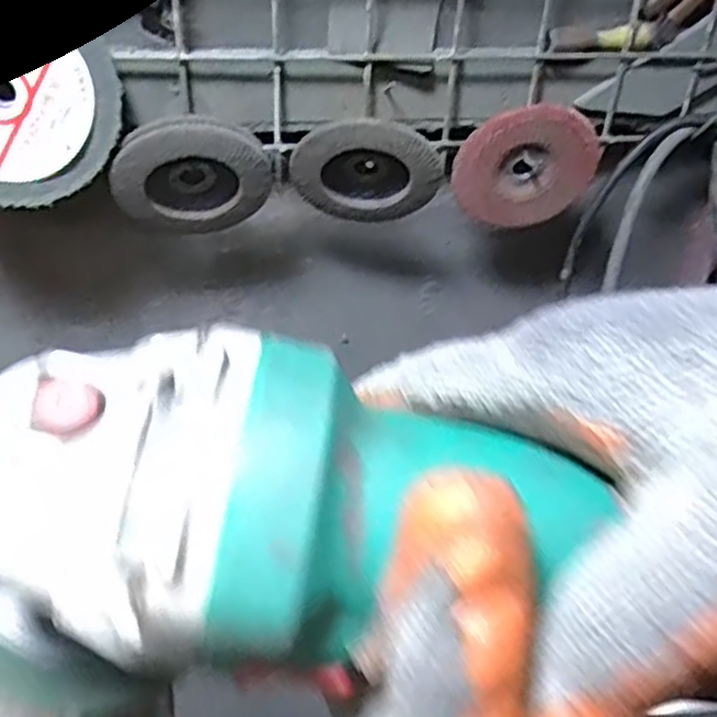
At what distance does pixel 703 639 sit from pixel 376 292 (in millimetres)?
478

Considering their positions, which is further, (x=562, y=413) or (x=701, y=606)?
(x=562, y=413)

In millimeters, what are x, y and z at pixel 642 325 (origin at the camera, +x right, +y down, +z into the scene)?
(60, -7, 160)

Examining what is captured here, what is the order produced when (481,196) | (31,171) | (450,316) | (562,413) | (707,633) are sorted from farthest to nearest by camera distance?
1. (450,316)
2. (481,196)
3. (31,171)
4. (562,413)
5. (707,633)

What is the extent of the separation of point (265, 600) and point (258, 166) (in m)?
0.351

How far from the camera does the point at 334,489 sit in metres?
0.152

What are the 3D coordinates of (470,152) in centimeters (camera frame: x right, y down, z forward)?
(7.0, -12.8, 47.5)

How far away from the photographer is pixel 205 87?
1.455ft

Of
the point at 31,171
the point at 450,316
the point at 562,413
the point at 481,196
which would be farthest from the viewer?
the point at 450,316

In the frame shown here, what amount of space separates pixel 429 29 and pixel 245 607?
1.307ft

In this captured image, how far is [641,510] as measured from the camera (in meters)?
0.147

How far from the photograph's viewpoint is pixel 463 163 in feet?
1.577

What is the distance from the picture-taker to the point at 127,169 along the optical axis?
0.437 metres

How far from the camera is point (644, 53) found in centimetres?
46.7

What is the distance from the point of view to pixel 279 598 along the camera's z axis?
0.142 metres

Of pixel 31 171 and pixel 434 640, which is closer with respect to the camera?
pixel 434 640

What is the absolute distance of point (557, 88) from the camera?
47.9 cm

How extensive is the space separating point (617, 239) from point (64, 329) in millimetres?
397

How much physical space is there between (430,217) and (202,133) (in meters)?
0.191

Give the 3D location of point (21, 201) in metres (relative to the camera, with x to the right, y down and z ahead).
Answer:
(-0.189, -0.088, 0.427)

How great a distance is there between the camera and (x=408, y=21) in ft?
1.469

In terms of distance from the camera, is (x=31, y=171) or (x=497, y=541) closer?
(x=497, y=541)
